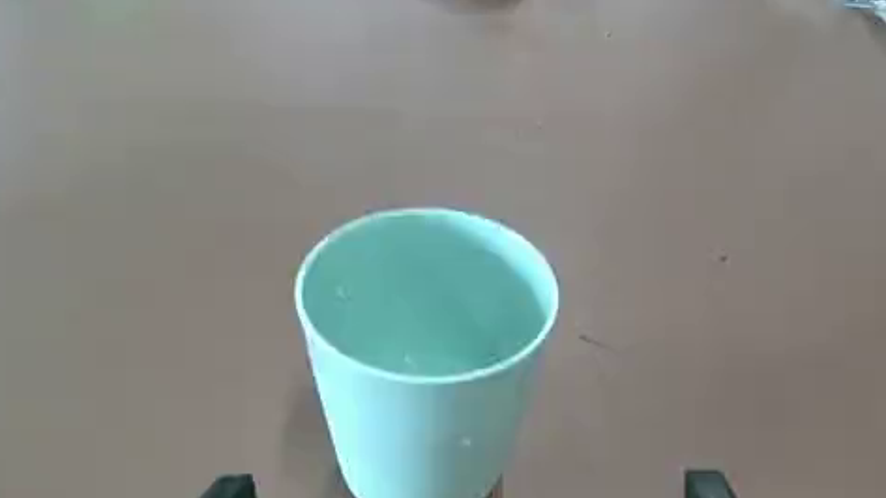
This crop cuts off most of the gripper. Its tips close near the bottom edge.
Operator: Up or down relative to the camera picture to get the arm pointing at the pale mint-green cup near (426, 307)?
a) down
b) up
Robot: b)
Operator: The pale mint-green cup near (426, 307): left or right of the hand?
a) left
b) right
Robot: a)
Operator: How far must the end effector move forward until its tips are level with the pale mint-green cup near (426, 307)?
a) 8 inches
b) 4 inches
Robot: b)
